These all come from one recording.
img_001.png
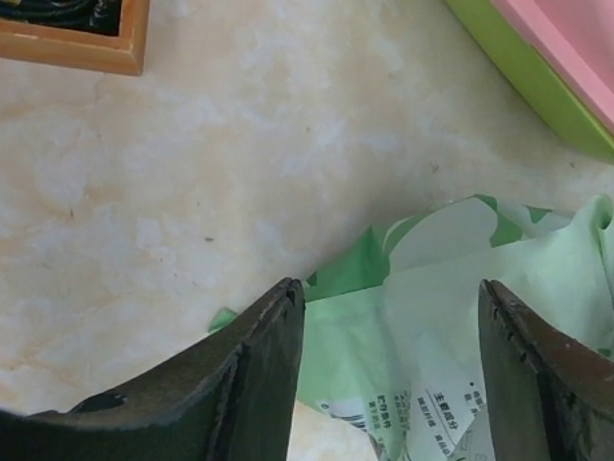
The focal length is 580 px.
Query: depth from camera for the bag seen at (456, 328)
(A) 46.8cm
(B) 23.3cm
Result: B
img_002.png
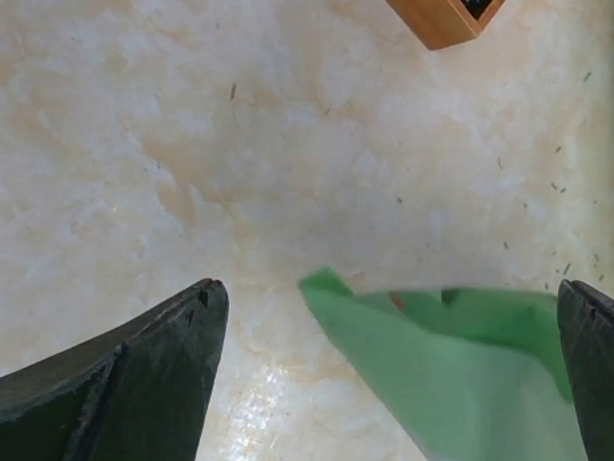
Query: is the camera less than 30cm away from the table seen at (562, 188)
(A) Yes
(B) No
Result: B
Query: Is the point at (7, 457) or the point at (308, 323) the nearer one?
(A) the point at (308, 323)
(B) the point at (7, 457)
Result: B
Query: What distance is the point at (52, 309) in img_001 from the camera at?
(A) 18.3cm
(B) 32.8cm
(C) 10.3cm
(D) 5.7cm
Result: B
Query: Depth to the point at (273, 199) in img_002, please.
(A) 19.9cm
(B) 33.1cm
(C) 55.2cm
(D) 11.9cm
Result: B
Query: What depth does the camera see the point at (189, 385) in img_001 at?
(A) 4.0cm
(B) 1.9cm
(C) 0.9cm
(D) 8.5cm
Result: D
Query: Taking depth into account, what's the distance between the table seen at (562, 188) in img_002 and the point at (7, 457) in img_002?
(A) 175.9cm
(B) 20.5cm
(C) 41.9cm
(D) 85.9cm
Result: C
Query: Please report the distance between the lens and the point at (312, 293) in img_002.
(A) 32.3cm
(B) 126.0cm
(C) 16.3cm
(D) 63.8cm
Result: A
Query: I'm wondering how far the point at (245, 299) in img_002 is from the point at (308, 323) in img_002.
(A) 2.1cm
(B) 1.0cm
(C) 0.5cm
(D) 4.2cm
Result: D
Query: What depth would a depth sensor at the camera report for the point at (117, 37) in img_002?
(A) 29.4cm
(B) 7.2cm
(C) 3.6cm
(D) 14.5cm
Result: A
